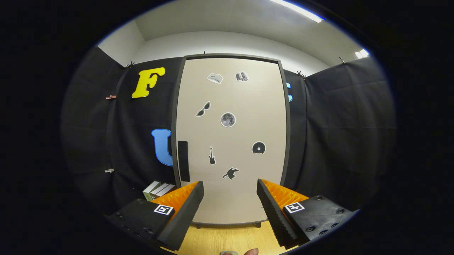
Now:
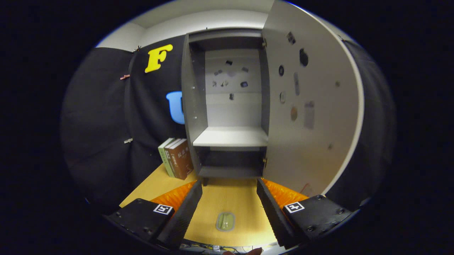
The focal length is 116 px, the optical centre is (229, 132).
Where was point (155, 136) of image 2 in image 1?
[139, 172]
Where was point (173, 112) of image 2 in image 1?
[159, 152]
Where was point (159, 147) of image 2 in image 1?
[145, 191]
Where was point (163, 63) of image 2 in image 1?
[152, 90]
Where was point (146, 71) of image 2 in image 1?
[133, 96]
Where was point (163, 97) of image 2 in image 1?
[148, 133]
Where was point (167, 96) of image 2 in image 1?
[153, 133]
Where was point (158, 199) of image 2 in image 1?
on the gripper
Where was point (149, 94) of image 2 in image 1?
[134, 124]
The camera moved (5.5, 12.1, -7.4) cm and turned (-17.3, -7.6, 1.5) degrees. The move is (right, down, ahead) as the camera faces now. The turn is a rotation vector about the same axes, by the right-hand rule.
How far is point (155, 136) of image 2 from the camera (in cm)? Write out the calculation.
Same point in image 1: (139, 172)
Lens distortion: too large to triangulate
Estimated depth: about 92.5 cm
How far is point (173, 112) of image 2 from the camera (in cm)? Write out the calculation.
Same point in image 1: (159, 152)
Lens distortion: too large to triangulate
Estimated depth: about 87.9 cm
